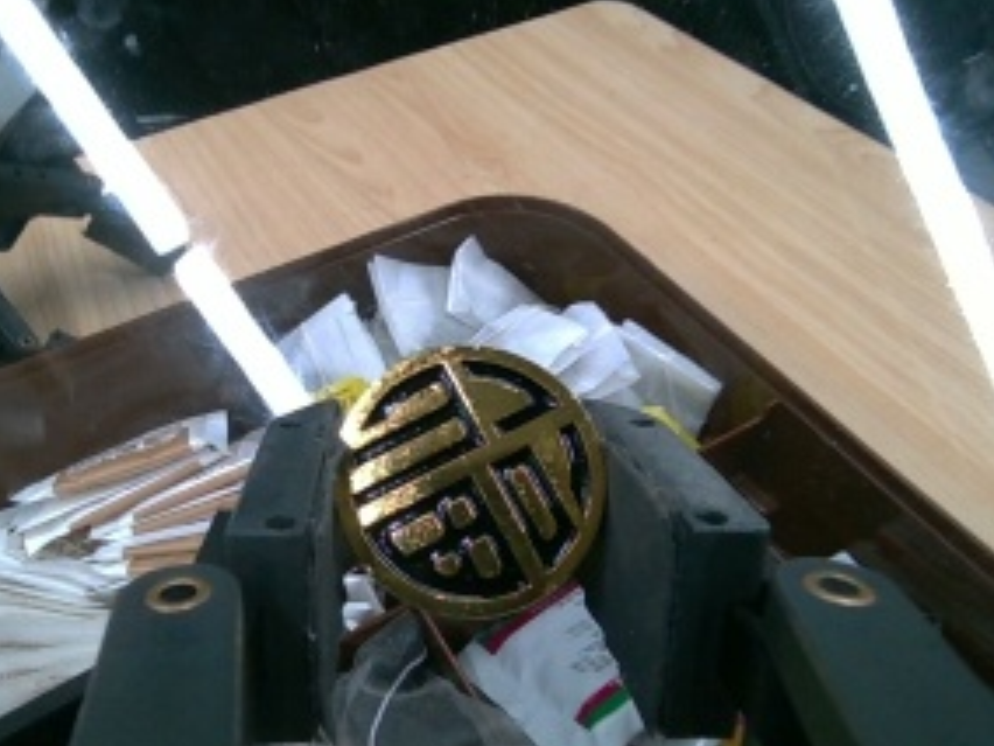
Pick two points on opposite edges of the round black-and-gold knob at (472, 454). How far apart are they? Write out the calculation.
True size ≈ 3.3 cm
Edges: (472, 348), (472, 618)
Size in pixels = 618 − 348 = 270 px
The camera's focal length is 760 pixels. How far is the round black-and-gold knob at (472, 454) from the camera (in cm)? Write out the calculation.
Distance = focal length × true size / size in pixels = 760 × 3.3 / 270 = 9.3 cm
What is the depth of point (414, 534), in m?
0.089
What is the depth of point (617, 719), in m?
0.173
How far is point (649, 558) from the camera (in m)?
0.078
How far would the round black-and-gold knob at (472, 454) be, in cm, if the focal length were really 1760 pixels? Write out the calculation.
Distance = focal length × true size / size in pixels = 1760 × 3.3 / 270 = 21.5 cm
